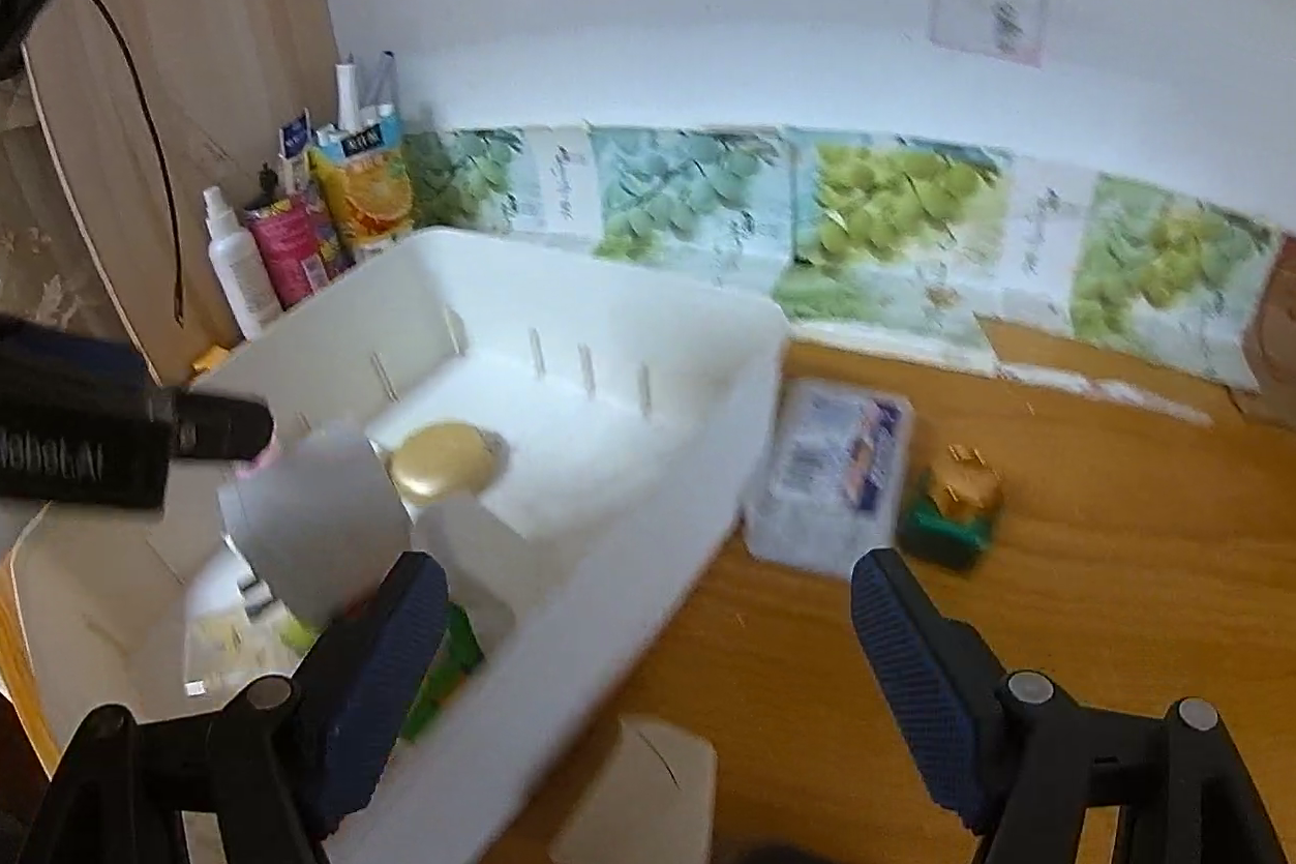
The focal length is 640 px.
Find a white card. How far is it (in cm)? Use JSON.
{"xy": [638, 812], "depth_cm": 16.6}
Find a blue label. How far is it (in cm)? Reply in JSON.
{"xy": [835, 466], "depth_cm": 25.7}
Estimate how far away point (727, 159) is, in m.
0.43
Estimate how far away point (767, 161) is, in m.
0.42
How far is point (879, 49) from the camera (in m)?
0.34
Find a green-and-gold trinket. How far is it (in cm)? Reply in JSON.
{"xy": [954, 502], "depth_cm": 22.9}
